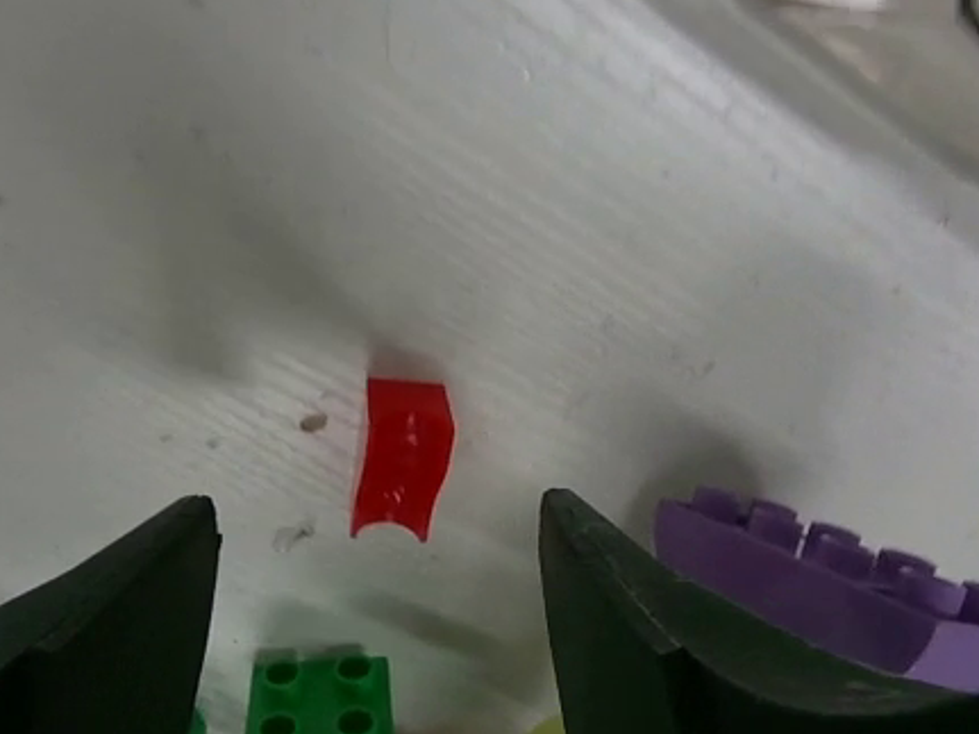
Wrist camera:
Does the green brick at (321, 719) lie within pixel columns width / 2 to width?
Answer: no
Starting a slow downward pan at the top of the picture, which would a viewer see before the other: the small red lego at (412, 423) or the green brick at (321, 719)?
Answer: the small red lego
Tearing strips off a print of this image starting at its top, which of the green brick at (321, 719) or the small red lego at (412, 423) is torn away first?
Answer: the small red lego
